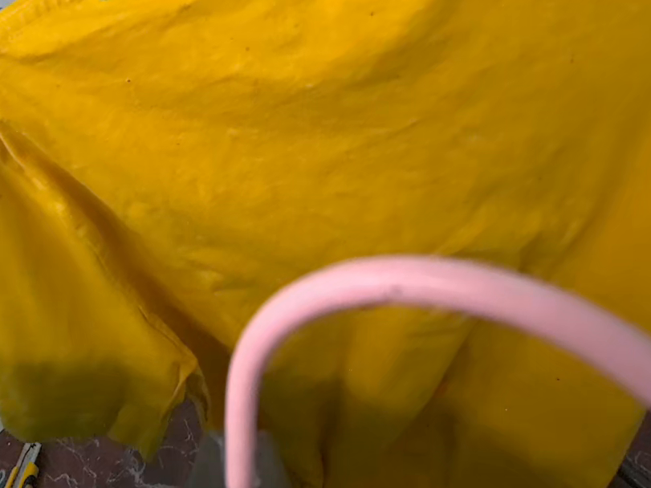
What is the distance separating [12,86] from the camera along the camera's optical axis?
0.213 meters

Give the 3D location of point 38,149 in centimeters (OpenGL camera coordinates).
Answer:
(-14.1, 4.2, -24.2)

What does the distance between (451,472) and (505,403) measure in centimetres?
8.1

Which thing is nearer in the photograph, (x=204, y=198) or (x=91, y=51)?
(x=91, y=51)

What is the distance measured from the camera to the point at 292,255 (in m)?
0.302

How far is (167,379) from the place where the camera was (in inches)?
13.50

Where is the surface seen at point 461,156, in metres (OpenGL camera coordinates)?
(0.064, 0.042, -0.278)

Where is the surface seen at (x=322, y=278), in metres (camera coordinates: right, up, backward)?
(-0.001, -0.003, -0.065)

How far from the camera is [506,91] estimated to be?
258 millimetres

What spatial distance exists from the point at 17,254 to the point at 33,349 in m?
0.062

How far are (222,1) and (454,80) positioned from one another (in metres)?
0.109

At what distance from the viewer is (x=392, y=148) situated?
26.6cm

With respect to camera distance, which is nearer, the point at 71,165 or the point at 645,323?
the point at 71,165

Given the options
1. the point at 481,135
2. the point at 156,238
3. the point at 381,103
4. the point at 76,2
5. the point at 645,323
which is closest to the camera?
the point at 76,2

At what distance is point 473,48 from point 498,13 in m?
0.016

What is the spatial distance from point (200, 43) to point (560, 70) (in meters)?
0.161

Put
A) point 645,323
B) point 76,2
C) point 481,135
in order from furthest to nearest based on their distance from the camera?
point 645,323 > point 481,135 > point 76,2

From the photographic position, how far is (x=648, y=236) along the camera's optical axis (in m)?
0.332

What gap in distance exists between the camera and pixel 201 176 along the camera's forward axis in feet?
0.844

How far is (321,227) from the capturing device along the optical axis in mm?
290

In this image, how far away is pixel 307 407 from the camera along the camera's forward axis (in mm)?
449

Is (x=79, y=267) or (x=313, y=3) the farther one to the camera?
(x=79, y=267)
